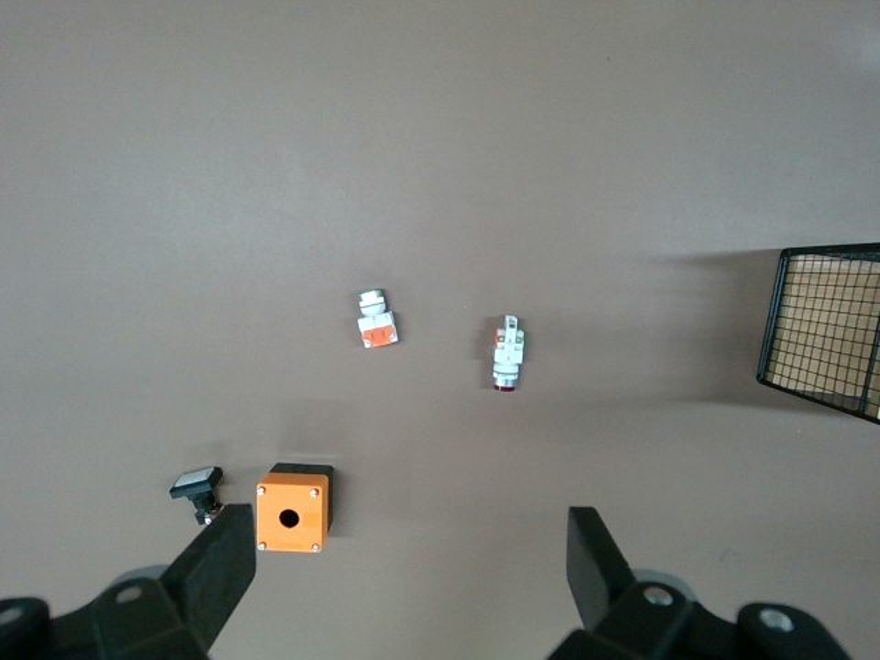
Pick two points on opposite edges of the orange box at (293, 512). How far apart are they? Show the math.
Actual size ≈ 9.7 cm
Opposite edges: (293, 550), (295, 463)
Apparent size = √((295 - 293)² + (550 - 463)²) = 87 px
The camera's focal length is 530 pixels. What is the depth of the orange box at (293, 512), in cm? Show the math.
Distance from the camera = focal length · actual size / apparent size = 530 · 9.7 / 87 = 59.1 cm
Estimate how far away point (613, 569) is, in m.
0.12
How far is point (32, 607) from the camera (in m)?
0.10
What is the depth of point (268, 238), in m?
0.60
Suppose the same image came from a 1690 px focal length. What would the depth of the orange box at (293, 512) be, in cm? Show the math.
Distance from the camera = focal length · actual size / apparent size = 1690 · 9.7 / 87 = 188.4 cm
